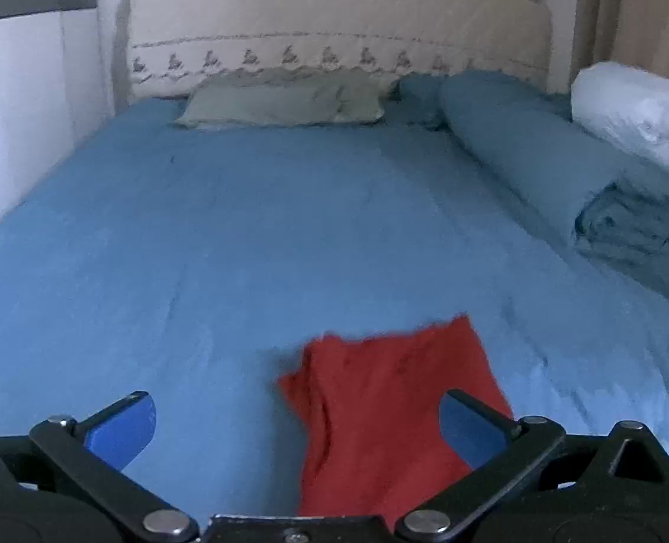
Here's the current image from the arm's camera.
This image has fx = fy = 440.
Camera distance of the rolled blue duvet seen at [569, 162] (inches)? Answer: Around 30.2 inches
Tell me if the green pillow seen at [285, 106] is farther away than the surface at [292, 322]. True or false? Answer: True
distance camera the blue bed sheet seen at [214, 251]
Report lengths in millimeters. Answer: Around 674 millimeters
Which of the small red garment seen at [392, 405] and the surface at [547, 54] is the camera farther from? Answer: The surface at [547, 54]
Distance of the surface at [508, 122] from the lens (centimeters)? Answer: Around 98.4 centimeters
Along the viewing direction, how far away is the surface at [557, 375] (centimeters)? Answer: Around 48.5 centimeters
